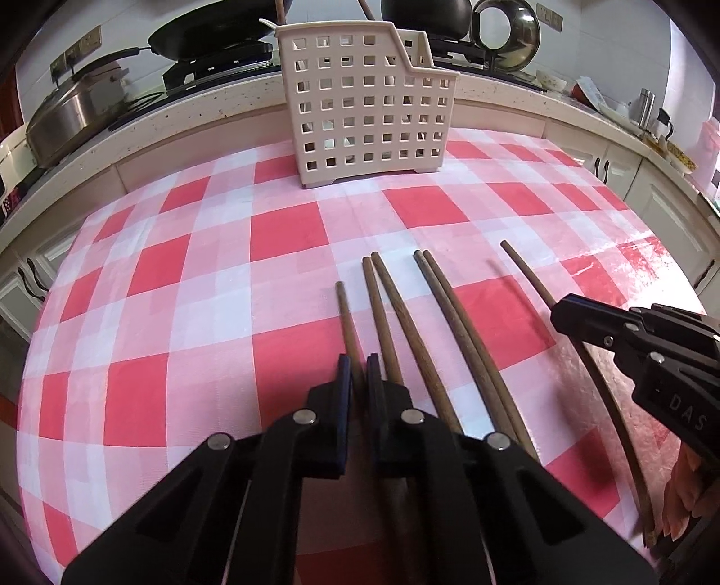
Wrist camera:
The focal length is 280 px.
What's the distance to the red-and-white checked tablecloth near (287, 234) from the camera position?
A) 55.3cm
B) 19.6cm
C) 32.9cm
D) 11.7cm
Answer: B
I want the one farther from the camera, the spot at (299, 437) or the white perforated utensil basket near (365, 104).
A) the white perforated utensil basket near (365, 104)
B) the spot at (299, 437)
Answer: A
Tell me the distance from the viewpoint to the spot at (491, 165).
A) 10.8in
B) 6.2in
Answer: A
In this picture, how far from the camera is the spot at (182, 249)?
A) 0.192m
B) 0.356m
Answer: A
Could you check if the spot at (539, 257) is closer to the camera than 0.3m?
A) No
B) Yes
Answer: B
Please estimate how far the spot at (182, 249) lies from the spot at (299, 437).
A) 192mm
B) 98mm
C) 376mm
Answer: A
